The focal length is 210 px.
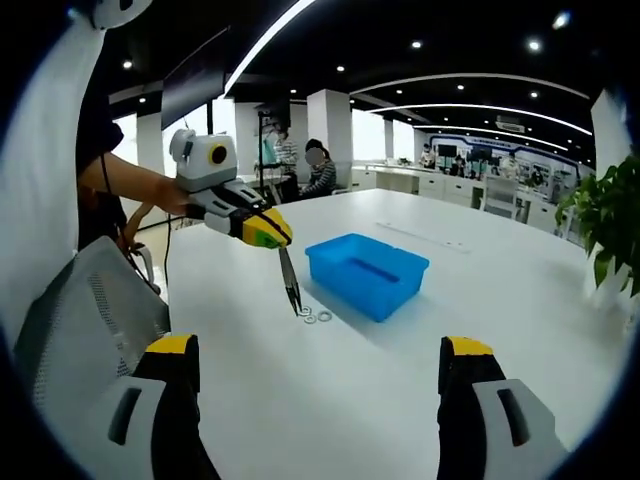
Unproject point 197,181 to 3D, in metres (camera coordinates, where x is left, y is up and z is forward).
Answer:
(0.142, 0.072, 0.206)

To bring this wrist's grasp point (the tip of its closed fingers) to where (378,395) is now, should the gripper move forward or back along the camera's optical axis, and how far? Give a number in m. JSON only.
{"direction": "forward", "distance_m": 0.030}

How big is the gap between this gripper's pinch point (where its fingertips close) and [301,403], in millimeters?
91

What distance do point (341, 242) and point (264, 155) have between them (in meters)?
1.853

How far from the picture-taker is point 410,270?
31.6 cm

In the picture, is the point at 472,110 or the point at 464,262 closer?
the point at 464,262

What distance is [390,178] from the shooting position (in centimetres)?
313.4

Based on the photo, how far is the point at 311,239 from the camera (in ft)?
1.722

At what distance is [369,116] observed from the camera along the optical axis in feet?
15.868

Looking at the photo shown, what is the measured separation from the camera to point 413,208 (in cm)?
80.1

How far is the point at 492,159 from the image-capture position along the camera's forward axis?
351.2 centimetres

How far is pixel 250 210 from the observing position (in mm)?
230

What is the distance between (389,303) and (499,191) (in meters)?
2.543

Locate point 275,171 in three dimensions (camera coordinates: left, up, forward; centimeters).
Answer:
(52.4, 83.5, 229.1)

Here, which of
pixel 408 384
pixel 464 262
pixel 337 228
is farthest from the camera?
pixel 337 228

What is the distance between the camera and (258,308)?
0.934 ft

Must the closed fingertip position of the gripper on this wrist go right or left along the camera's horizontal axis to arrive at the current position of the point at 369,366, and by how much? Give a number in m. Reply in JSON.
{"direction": "right", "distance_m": 0.047}

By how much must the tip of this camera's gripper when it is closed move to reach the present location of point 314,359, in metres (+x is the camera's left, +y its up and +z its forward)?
(0.011, -0.062, 0.078)

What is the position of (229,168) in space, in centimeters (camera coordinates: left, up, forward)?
(11.7, 9.7, 24.0)

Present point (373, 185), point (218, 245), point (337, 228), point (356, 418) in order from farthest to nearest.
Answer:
point (373, 185) > point (337, 228) > point (218, 245) > point (356, 418)

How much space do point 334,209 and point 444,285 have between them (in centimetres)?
55.0

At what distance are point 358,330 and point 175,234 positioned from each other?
685 mm

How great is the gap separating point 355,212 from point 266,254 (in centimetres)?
40.8

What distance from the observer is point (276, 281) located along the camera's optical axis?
1.155 ft

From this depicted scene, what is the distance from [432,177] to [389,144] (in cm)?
361.1

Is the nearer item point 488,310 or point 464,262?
point 488,310

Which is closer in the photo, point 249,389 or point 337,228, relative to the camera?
point 249,389
